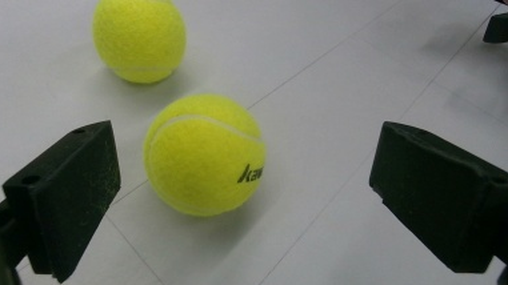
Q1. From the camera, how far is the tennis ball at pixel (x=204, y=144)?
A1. 5 inches

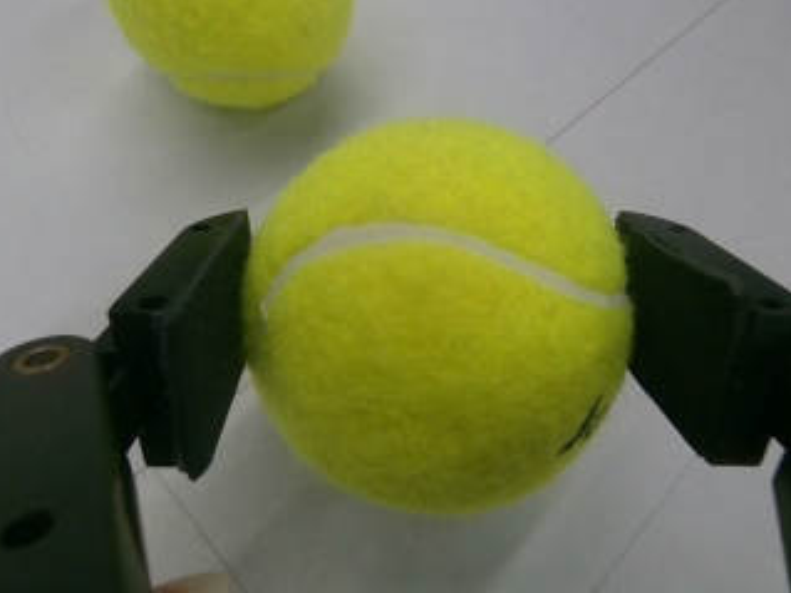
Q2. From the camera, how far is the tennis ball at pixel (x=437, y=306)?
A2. 3 inches

